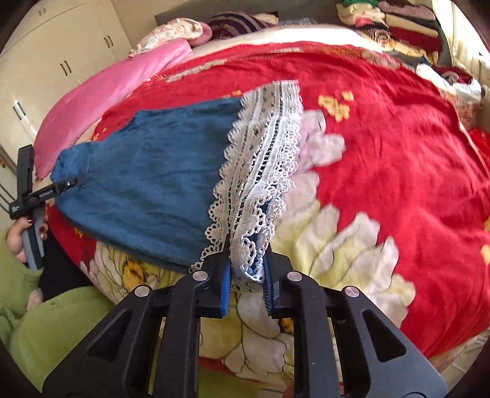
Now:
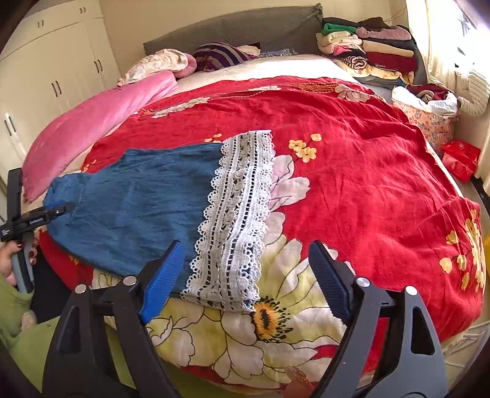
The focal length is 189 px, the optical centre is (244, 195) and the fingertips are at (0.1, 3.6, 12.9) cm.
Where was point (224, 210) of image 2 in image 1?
[241, 164]
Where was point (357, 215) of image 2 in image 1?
[399, 185]
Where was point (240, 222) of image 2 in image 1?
[256, 173]
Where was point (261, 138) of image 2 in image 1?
[287, 88]
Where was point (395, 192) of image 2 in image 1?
[434, 164]
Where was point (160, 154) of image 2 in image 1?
[173, 111]
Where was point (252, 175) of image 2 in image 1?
[276, 124]
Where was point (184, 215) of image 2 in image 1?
[197, 176]
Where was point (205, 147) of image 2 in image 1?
[223, 101]
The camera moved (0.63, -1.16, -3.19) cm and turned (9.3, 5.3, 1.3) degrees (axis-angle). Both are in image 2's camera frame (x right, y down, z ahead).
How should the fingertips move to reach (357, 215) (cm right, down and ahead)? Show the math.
Same point in image 1: (399, 185)
Lens distortion: too large to triangulate
Estimated depth ≈ 16.2 cm
Right of the camera ≈ 11.2 cm
Down from the camera ≈ 2.0 cm
From the fingertips = (right, down, depth) - fingertips = (11.2, 2.0, 16.2) - (0.1, 3.6, 12.9) = (11.1, -1.6, 3.3) cm
Between the fingers? no
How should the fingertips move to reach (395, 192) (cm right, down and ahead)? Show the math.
Same point in image 1: (434, 164)
Lens distortion: too large to triangulate
Estimated depth ≈ 17.1 cm
Right of the camera ≈ 17.8 cm
Down from the camera ≈ -0.4 cm
From the fingertips = (right, down, depth) - fingertips = (17.8, -0.4, 17.1) - (0.1, 3.6, 12.9) = (17.7, -4.0, 4.2) cm
Between the fingers? no
